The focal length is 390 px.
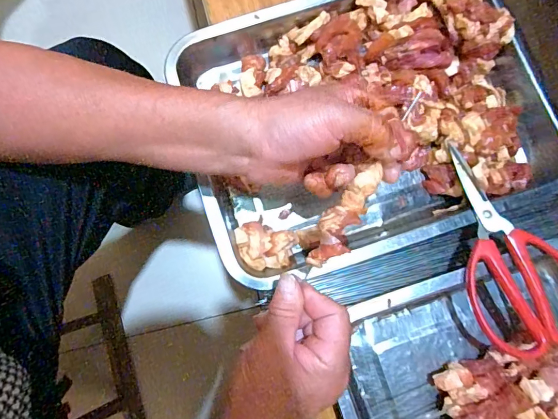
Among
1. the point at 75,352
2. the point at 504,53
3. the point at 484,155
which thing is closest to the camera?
the point at 484,155

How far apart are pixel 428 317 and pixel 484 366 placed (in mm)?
57

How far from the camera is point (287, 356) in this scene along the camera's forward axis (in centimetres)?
26.4

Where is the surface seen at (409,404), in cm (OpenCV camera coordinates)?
(11.7, 17.7, 37.8)

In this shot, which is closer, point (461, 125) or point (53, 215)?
point (461, 125)

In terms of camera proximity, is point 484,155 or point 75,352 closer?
point 484,155

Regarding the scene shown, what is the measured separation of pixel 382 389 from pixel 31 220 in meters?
0.40

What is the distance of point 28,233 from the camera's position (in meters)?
0.41

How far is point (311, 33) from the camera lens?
0.40 m

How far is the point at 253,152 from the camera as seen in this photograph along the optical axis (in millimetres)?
255

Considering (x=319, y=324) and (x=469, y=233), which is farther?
(x=469, y=233)

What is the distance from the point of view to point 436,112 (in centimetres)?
38.9

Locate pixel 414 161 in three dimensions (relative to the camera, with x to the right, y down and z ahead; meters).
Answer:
(0.135, -0.049, 0.403)

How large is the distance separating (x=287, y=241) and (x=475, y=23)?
0.27 metres

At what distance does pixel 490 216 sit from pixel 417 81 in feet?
0.48

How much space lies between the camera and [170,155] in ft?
0.88

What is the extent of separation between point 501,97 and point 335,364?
0.31 meters

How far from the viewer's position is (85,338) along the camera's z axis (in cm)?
71.7

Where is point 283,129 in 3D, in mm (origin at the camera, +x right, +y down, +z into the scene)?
(2, -51, 246)

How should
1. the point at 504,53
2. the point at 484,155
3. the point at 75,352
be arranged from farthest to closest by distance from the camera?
1. the point at 75,352
2. the point at 504,53
3. the point at 484,155

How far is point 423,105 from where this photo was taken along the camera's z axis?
15.58 inches

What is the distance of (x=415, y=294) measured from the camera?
358 millimetres

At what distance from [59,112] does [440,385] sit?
37.6 centimetres
